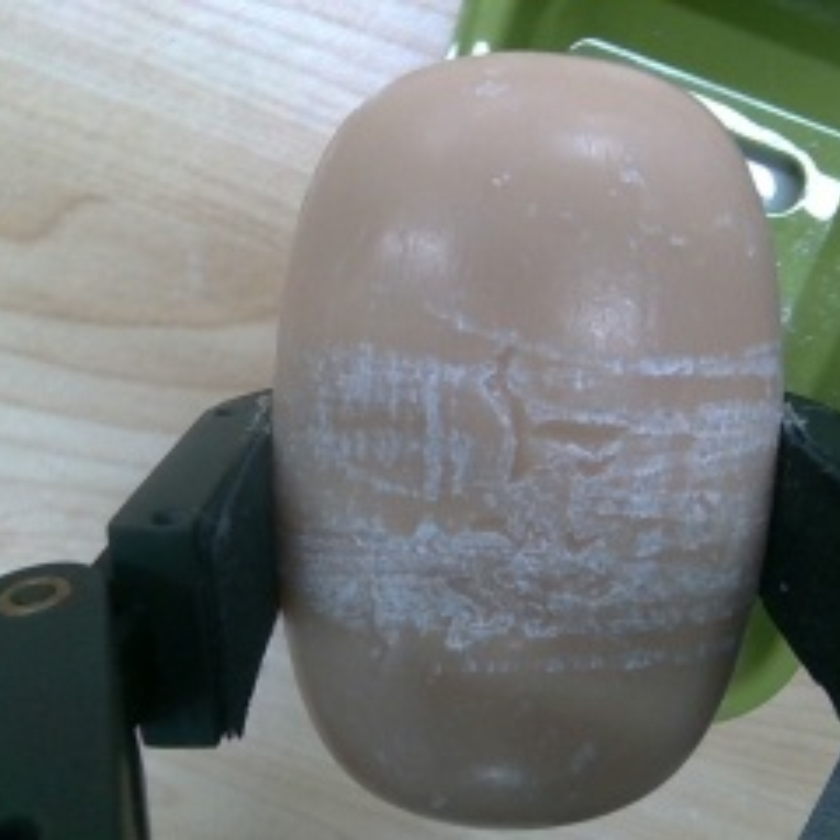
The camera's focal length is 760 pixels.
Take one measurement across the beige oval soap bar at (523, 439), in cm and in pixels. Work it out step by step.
True size: about 5.0 cm
Opposite edges: (274, 439), (775, 439)
Size in the image = 775 - 274 = 501 px
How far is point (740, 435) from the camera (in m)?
0.072
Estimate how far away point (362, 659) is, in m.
0.075
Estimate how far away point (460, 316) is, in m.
0.066
